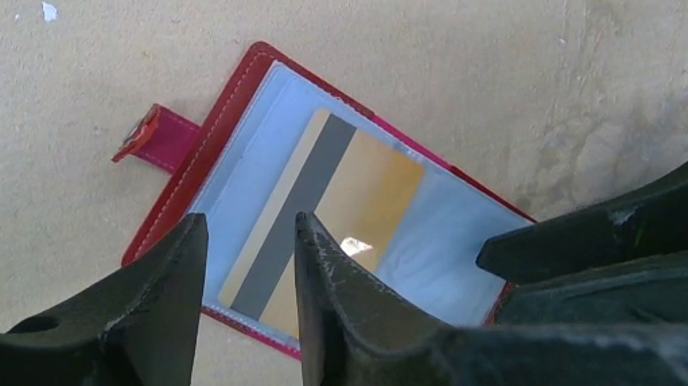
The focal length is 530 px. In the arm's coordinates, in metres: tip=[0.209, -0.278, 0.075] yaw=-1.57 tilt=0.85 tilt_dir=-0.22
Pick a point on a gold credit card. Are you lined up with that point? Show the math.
Gold credit card: pixel (342, 175)
Spot straight below the gripper: (222, 201)
Error right in the image ~ 0.048 m
Error up in the image ~ 0.009 m
Image right, in the arm's axes = (cos(yaw), sin(yaw)) = (cos(-1.57), sin(-1.57)) = (0.001, -1.000)
Image up, in the arm's axes = (-sin(yaw), cos(yaw)) = (1.000, 0.001)
Move = error right * image right + error up * image up = 0.048 * (0.001, -1.000) + 0.009 * (1.000, 0.001) = (0.009, -0.048) m
New position = tip + move = (0.209, -0.278) + (0.009, -0.048) = (0.218, -0.326) m
Length of the move = sqrt(0.009**2 + (-0.048)**2) = 0.049 m
Lined up (within 0.02 m)? 0.049 >= 0.02, so no
